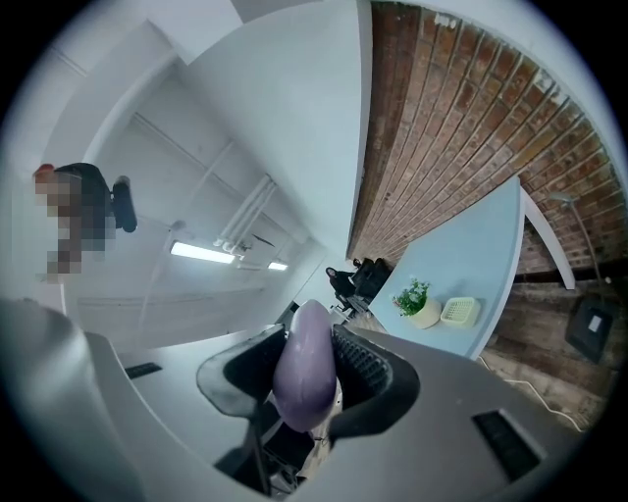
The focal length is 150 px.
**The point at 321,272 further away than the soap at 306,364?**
Yes

